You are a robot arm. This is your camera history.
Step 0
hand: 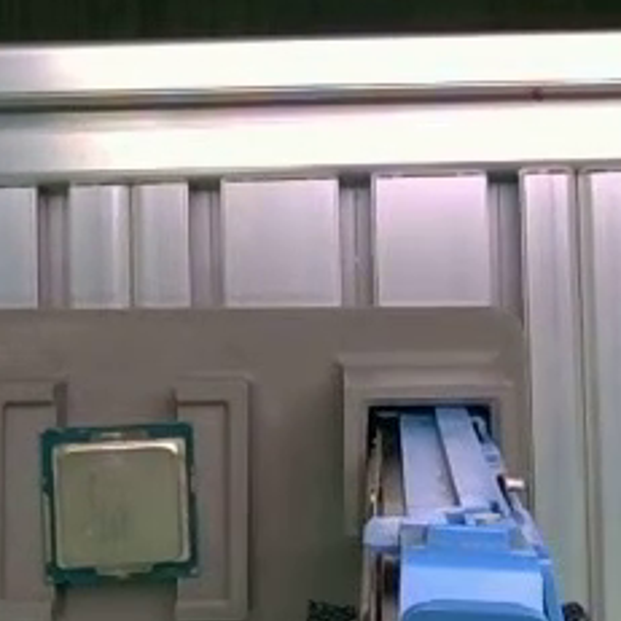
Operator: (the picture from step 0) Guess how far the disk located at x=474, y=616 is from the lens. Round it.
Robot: 12 cm.
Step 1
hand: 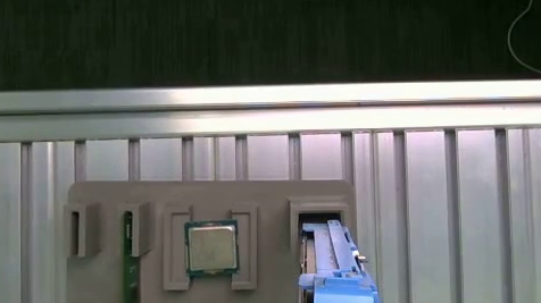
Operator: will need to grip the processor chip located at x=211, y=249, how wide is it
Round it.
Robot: 4 cm.
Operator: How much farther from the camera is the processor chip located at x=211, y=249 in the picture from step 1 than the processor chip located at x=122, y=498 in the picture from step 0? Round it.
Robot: 6 cm.
